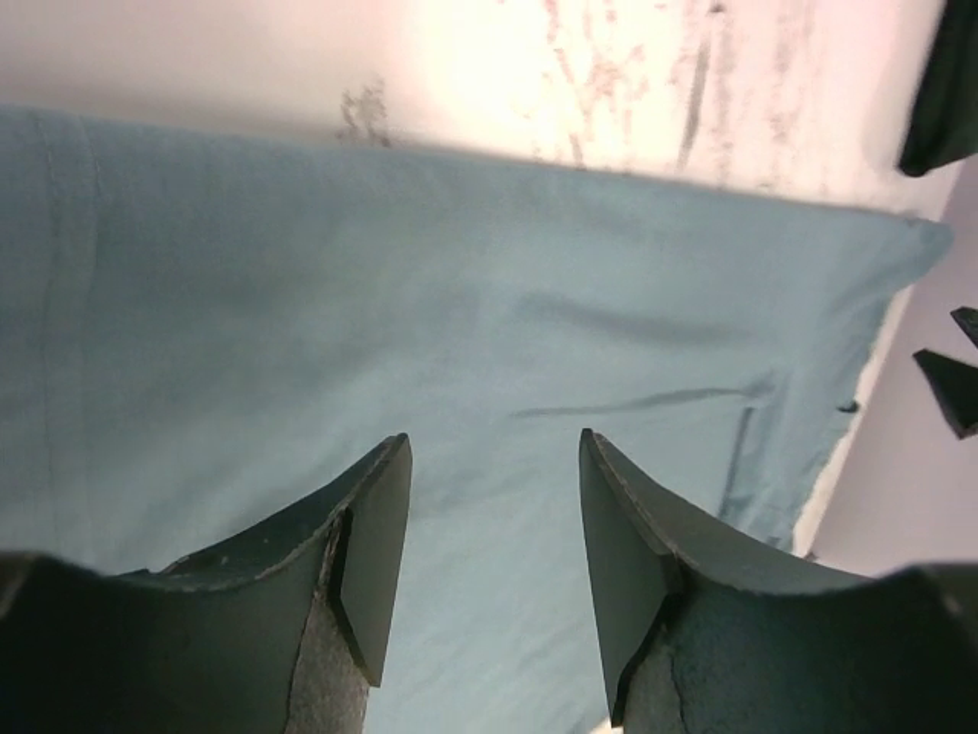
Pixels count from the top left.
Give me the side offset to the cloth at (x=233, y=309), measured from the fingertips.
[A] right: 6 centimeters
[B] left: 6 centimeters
B
